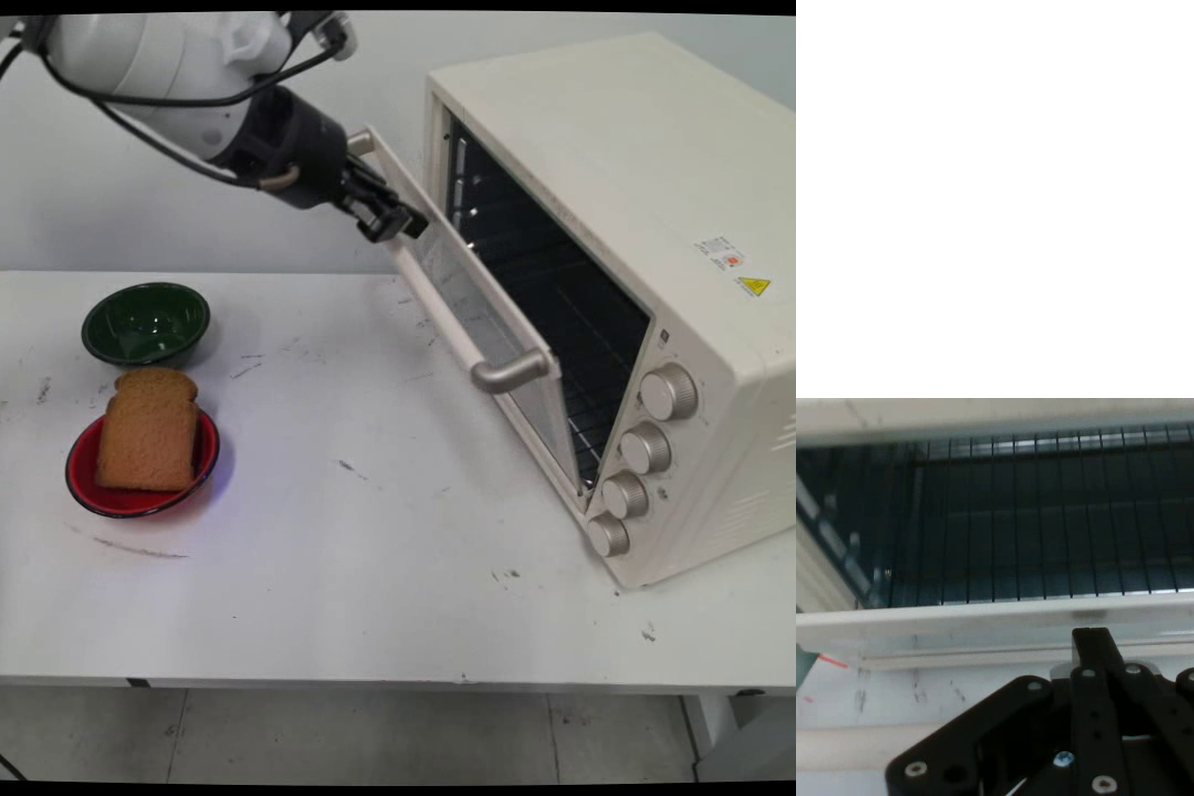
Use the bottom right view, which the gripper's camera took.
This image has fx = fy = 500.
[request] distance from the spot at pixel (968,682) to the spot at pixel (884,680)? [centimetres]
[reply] Approx. 8.2 cm.
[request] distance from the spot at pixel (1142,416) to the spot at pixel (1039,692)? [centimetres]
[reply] Approx. 12.1 cm.
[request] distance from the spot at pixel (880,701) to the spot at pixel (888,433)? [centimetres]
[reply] Approx. 32.9 cm.
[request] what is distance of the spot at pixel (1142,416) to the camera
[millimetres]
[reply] Approx. 194 mm.
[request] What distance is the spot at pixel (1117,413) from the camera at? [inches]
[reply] Approx. 7.6 in.
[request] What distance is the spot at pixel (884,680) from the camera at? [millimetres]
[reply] Approx. 494 mm.
